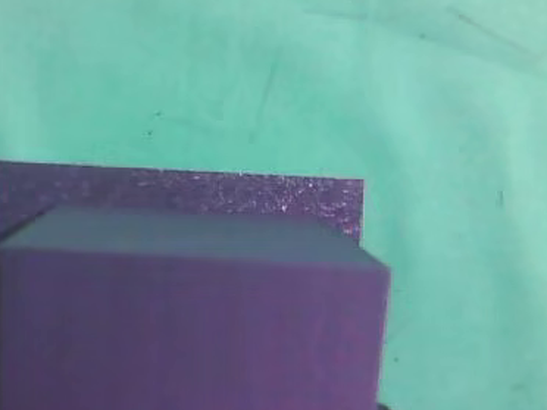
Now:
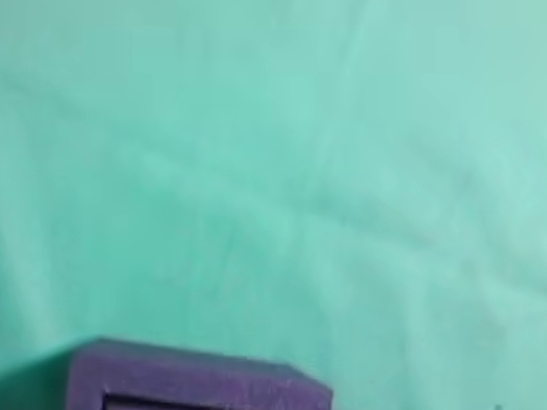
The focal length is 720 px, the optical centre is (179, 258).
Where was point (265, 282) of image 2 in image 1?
[317, 122]
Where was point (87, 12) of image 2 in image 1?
out of view
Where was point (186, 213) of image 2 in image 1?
[211, 35]
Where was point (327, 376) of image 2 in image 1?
[399, 240]
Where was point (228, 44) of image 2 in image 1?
out of view
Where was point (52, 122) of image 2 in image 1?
out of view
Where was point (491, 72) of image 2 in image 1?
out of view
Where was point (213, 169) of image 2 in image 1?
out of view
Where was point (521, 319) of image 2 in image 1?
out of view
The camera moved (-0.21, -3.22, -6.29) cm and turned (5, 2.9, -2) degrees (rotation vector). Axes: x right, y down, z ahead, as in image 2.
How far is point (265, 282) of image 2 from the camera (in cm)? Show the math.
Match in image 1: (317, 122)
Lens distortion: small
With the camera's turn undone = (317, 122) rotated by (-5, -2.9, 2) degrees = (282, 191)
Parallax in y = 191 − 282 = -91 px
Pixels from centre = 191 − 258 = -67 px
Depth = (focal length × move down − pixels from centre × move ahead) / parallax = (720 × (-3.22) − (-67) × (-6.29)) / (-91) = (-2318.4 − 421.43) / (-91) = -2739.83 / (-91) = 30.1 cm
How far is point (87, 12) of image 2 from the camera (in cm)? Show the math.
Match in image 1: out of view, so can't triangulate
Depth ≈ 30.4 cm
